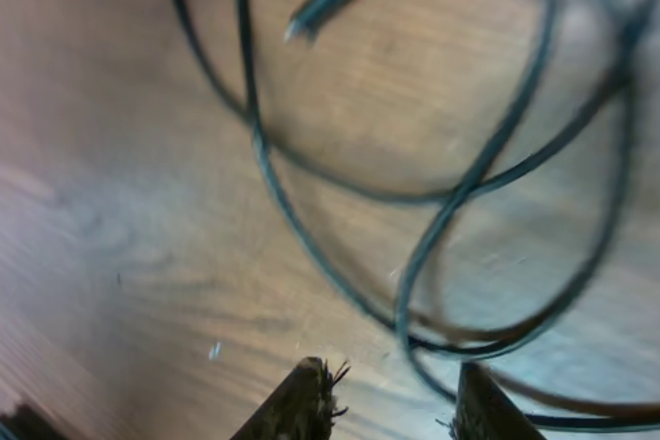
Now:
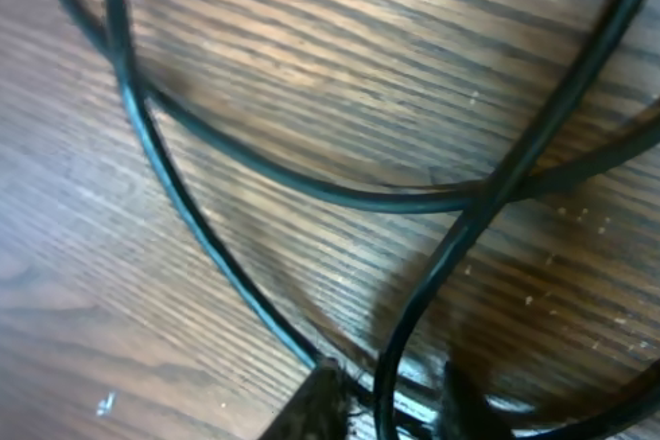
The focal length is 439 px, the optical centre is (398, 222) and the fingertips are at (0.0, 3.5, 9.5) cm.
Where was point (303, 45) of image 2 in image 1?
[359, 108]
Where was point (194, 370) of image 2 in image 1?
[279, 321]
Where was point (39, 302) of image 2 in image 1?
[172, 279]
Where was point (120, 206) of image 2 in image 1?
[238, 211]
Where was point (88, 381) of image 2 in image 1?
[202, 335]
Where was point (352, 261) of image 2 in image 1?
[384, 239]
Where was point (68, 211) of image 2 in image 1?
[201, 216]
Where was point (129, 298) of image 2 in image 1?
[237, 273]
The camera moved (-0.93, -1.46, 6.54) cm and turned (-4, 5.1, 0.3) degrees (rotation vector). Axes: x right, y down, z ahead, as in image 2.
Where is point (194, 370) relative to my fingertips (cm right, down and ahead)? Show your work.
Same point in image 1: (279, 321)
Lens distortion: small
Without the rotation = (279, 321) rotated by (4, -5.1, -0.3) degrees = (238, 292)
Shift in y = 292 - 370 = -78 px
Pixels from centre = 292 - 222 = 70 px
Depth = (focal length * move down - pixels from centre * move ahead) / shift = (439 * (-1.46) - 70 * 6.54) / (-78) = (-640.94 - 457.8) / (-78) = -1098.74 / (-78) = 14.1 cm
Right of the camera = (x - centre x) * depth / focal length = (194 - 398) * 14.1 / 439 = -6.6 cm
Down from the camera = (y - centre y) * depth / focal length = (370 - 222) * 14.1 / 439 = 4.8 cm
From the fingertips = (right, down, depth) - fingertips = (-6.6, 4.8, 14.1) - (0.0, 3.5, 9.5) = (-6.6, 1.3, 4.6) cm
Is that point where the fingertips would close? no
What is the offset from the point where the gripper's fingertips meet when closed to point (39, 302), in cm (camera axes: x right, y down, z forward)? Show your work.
Same point in image 1: (172, 279)
Lens distortion: small
Without the rotation = (172, 279) rotated by (4, -5.1, -0.3) degrees = (122, 252)
Shift in x = 122 - 39 = 83 px
Pixels from centre = 122 - 398 = -276 px
Depth = (focal length * move right - pixels from centre * move ahead) / shift = (439 * (-0.93) - (-276) * 6.54) / 83 = (-408.27 - (-1805.04)) / 83 = 1396.77 / 83 = 16.8 cm
Right of the camera: about -13.9 cm
Down from the camera: about 3.1 cm
From the fingertips = (right, down, depth) - fingertips = (-13.9, 3.1, 16.8) - (0.0, 3.5, 9.5) = (-13.9, -0.4, 7.3) cm
Is that point where the fingertips would close? no
